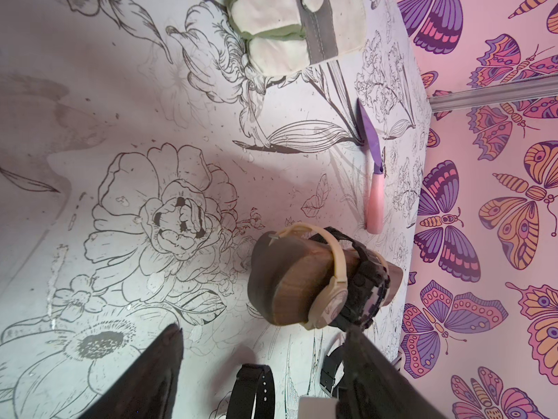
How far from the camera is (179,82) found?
156mm

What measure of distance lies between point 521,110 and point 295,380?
33.72 inches

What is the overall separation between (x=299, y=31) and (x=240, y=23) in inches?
3.16

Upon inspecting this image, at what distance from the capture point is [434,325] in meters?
0.713

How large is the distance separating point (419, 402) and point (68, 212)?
0.165m

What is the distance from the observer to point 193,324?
0.183m

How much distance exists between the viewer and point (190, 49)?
0.523 ft

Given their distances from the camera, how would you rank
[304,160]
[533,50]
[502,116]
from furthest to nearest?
[502,116] → [533,50] → [304,160]

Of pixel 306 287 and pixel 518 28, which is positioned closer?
pixel 306 287

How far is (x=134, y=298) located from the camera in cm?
14.7

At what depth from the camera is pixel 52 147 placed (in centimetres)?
11.1

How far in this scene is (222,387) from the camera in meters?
0.213

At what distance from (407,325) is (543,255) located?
36.3 cm

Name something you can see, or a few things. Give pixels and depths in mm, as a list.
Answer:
- beige watch [330, 289]: 148 mm
- brown wooden stand [288, 286]: 129 mm

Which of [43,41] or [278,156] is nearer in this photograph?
[43,41]

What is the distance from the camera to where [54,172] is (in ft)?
0.368

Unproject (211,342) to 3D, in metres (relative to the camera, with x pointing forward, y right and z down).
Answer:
(0.198, -0.058, 0.105)

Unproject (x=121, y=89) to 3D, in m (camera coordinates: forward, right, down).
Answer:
(0.131, -0.093, -0.066)
